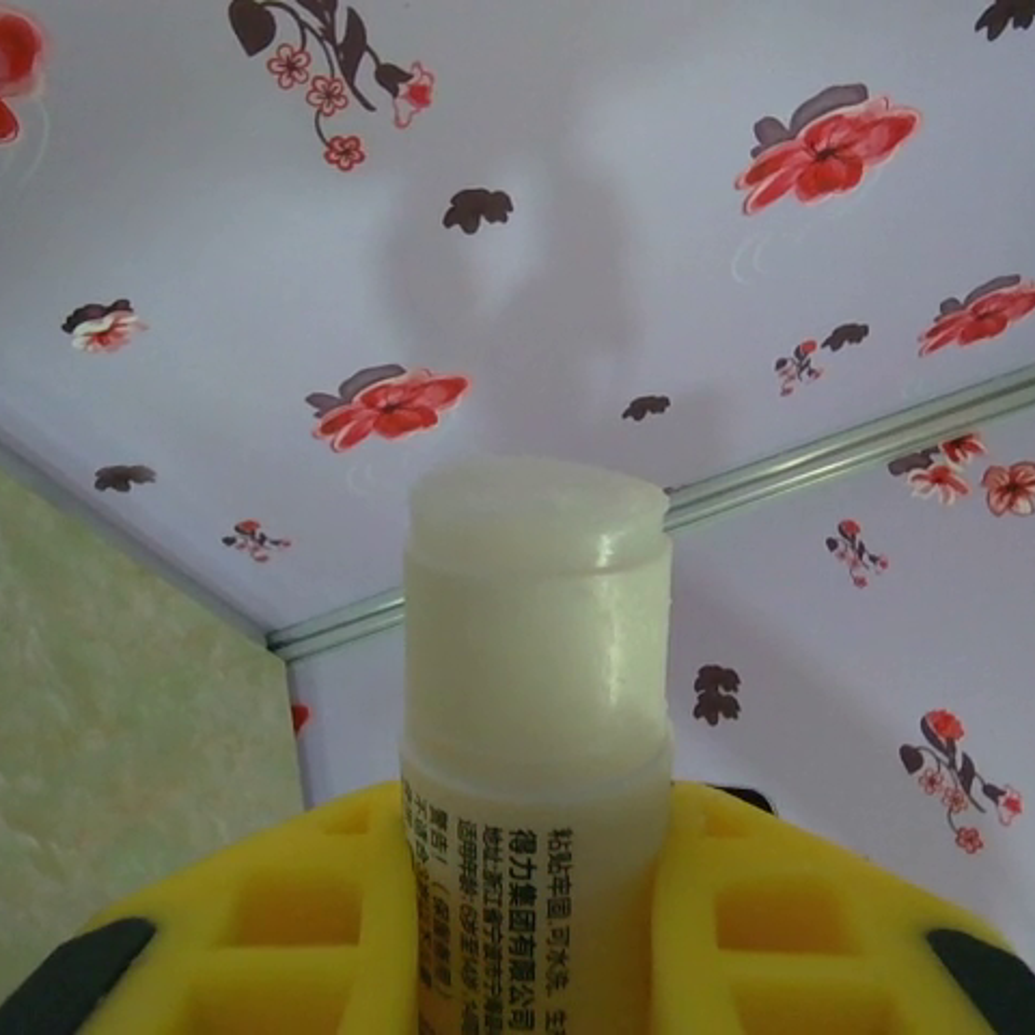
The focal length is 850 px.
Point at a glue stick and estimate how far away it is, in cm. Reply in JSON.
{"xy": [535, 749], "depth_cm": 6.8}
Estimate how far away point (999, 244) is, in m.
0.668
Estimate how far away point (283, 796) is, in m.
0.734
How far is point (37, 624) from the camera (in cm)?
49.4
